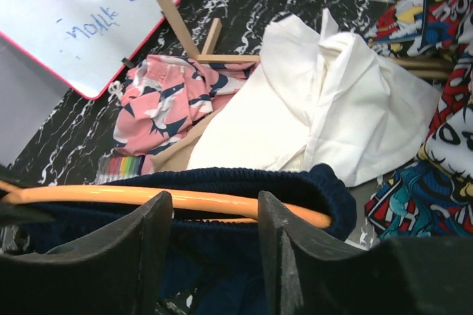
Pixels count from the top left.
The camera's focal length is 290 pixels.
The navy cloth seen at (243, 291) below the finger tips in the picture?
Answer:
Yes.
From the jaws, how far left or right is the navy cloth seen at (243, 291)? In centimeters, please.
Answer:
Right by 3.0 centimeters.
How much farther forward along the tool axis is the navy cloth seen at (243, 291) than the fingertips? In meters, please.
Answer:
0.045 meters.
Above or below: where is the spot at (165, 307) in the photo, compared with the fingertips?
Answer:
Below.
